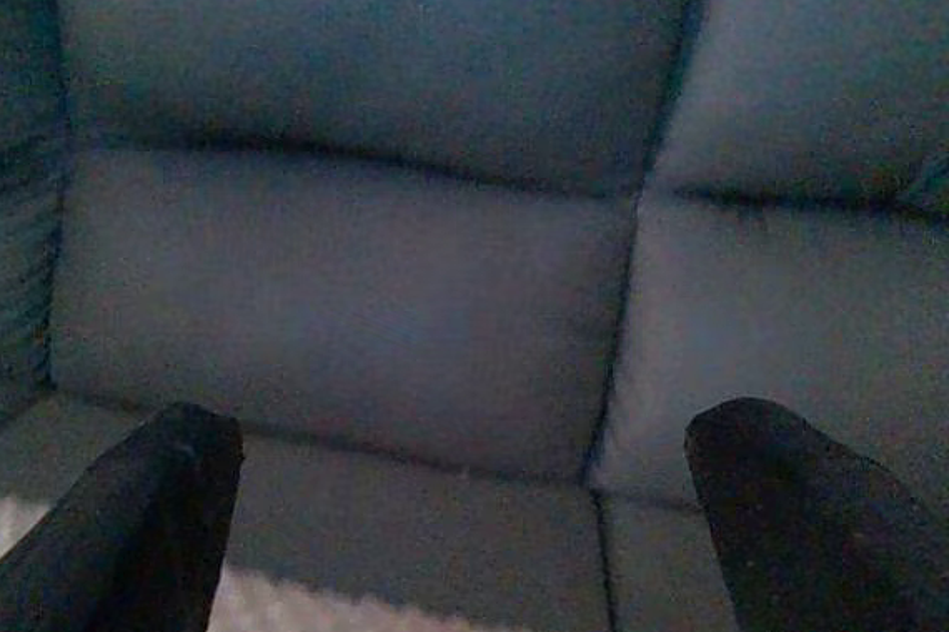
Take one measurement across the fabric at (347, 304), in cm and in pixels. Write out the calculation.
Physical size ≈ 52.2 cm
Edges: (61, 262), (611, 344)
Size in pixels = √((611 − 61)² + (344 − 262)²) = 556 px
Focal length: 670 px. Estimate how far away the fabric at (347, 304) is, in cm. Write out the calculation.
Depth = focal length × physical size / size in pixels = 670 × 52.2 / 556 = 62.9 cm
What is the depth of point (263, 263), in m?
0.599
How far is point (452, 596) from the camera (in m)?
0.503
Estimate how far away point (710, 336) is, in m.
0.566
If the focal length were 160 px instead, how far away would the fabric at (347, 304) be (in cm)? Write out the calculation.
Depth = focal length × physical size / size in pixels = 160 × 52.2 / 556 = 15.0 cm
